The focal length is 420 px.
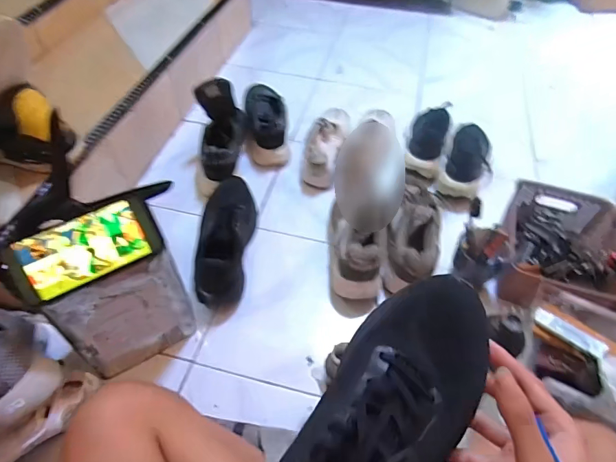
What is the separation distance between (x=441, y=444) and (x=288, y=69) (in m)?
1.158

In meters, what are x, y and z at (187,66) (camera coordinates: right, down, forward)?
(-0.320, -0.436, 1.104)

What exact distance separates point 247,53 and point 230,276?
0.840m

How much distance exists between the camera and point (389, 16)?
1517mm

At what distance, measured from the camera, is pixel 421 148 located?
970 millimetres

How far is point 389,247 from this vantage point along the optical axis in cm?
77.7

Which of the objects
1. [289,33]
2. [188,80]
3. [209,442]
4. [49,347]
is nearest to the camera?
[209,442]

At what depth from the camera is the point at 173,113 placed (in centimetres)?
106.6

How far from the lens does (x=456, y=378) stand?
32.6cm

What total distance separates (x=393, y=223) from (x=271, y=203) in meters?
0.275

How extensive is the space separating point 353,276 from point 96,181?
529mm

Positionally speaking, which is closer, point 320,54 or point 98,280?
point 98,280

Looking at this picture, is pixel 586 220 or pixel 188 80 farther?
pixel 188 80

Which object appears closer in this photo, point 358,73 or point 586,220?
point 586,220

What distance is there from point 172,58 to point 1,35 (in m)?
0.460

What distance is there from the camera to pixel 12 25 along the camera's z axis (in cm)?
59.6

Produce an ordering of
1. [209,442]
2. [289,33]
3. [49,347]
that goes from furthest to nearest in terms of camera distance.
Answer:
1. [289,33]
2. [49,347]
3. [209,442]

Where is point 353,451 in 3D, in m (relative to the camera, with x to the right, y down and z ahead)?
(0.028, 0.139, 0.263)

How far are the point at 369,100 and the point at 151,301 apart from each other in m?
0.840

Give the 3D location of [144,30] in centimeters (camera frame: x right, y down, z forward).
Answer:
(-45.0, -55.2, 114.7)

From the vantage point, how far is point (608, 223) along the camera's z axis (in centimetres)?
77.3

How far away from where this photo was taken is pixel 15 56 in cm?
61.8

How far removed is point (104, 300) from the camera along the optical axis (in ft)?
1.767
